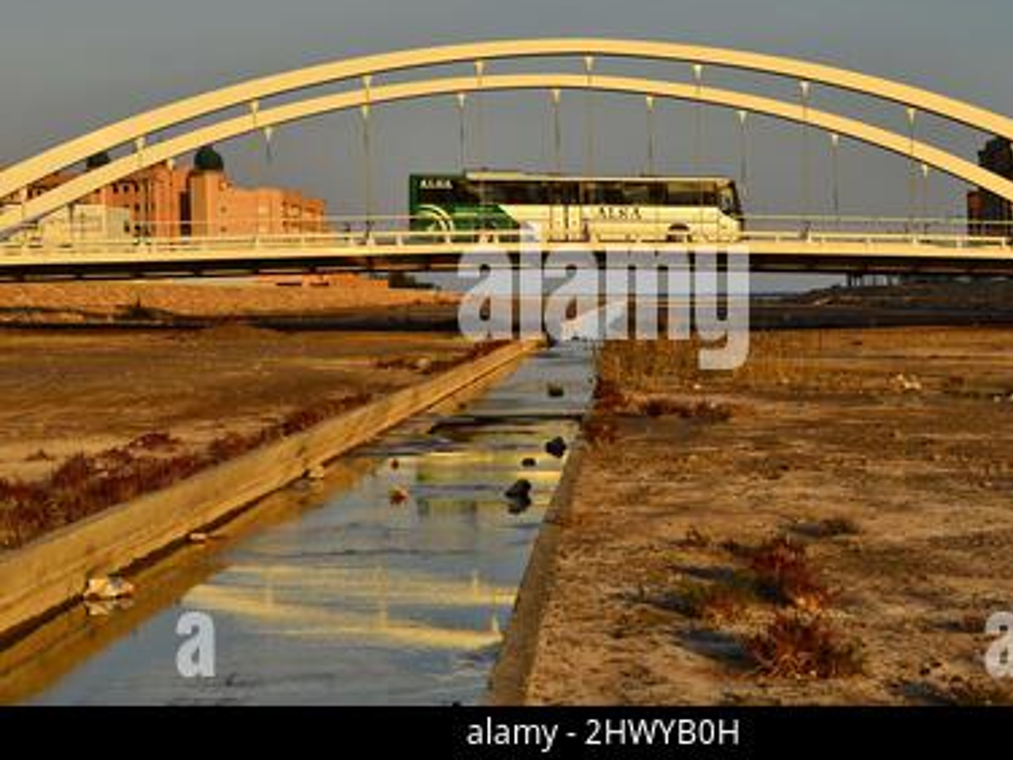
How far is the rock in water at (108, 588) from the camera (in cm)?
1114.8
